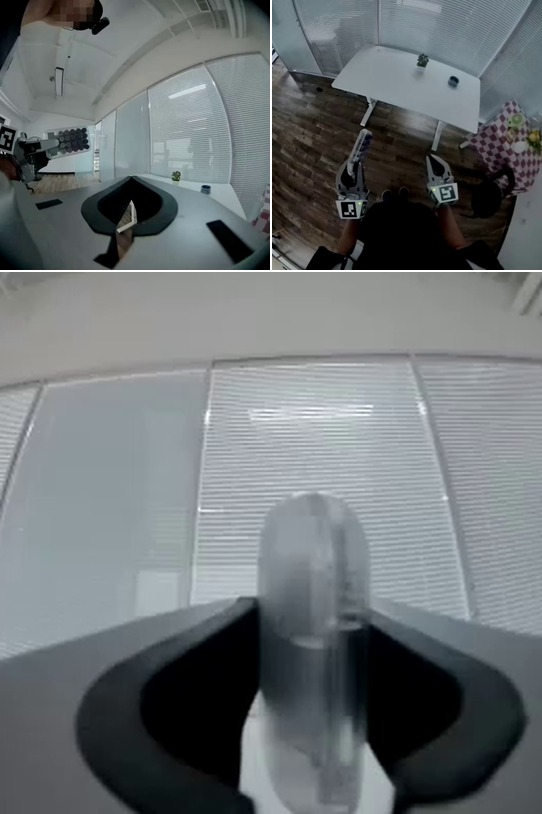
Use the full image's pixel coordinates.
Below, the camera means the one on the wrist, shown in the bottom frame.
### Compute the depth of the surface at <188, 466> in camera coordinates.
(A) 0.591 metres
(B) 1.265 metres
(B) 1.265 metres

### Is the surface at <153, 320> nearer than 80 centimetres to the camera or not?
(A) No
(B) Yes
(A) No

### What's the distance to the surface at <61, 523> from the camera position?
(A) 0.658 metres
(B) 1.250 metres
(B) 1.250 metres

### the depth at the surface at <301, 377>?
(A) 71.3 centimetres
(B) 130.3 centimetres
(B) 130.3 centimetres

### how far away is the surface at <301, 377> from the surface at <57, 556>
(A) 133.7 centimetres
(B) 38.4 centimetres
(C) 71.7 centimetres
(A) 133.7 centimetres

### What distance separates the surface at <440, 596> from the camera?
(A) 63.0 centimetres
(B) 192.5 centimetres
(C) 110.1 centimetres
(C) 110.1 centimetres

